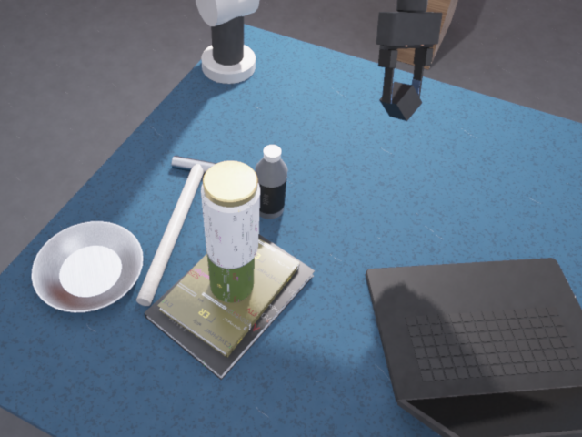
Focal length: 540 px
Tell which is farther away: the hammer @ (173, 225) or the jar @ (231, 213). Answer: Looks like the hammer.
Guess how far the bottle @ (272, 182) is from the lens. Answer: The bottle @ (272, 182) sits about 0.952 meters away.
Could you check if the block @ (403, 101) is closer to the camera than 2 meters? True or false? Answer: True.
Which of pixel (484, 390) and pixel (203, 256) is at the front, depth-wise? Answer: Pixel (484, 390) sits closer.
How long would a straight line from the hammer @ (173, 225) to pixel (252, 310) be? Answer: It comes to 0.232 meters.
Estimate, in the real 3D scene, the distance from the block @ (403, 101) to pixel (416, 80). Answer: About 0.054 meters apart.
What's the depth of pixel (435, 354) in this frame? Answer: The depth is 0.868 meters.
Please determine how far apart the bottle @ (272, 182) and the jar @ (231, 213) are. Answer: Just about 0.277 meters.
